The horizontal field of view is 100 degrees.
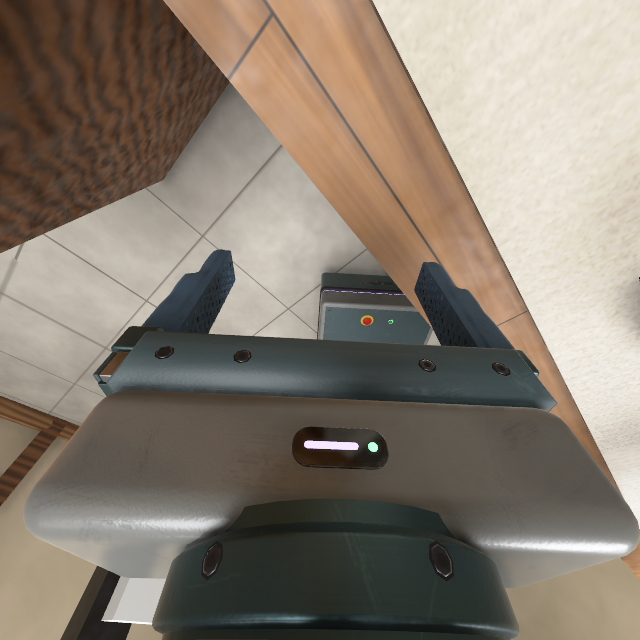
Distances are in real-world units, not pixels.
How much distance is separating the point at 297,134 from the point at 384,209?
99 mm

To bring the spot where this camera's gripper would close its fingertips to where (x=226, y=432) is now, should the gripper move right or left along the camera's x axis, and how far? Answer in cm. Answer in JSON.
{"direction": "left", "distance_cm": 2.3}

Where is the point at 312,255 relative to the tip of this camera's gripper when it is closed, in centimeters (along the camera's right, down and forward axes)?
(-3.6, -24.1, 96.0)

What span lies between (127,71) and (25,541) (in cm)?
256.8

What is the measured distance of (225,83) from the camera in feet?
2.513

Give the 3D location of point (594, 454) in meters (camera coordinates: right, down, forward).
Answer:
(0.564, 0.276, 0.549)

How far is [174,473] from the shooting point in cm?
4.8

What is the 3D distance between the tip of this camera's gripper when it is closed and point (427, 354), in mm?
97

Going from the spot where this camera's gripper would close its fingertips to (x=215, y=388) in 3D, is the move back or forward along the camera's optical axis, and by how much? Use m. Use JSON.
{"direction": "back", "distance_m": 0.097}

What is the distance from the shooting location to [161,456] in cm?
5.0

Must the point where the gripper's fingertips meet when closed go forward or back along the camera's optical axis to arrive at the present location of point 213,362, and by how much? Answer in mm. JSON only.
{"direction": "back", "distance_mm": 91}

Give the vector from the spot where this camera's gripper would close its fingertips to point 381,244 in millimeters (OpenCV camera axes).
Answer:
(60, -48, 115)

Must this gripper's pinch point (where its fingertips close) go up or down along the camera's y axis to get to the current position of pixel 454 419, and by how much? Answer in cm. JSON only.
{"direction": "down", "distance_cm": 5.2}

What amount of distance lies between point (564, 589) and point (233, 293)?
15.238ft

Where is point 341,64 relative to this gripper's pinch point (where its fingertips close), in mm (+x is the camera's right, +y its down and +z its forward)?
(11, -155, 32)

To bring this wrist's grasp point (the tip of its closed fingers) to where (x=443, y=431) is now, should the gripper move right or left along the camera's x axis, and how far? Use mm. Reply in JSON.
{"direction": "right", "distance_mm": 23}

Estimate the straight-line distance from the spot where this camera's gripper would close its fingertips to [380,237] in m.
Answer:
0.136

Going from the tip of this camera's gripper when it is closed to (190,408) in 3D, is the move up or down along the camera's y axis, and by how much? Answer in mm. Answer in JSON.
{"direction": "down", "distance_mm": 49}

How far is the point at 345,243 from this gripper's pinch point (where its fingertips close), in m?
0.973

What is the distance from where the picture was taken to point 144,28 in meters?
0.369
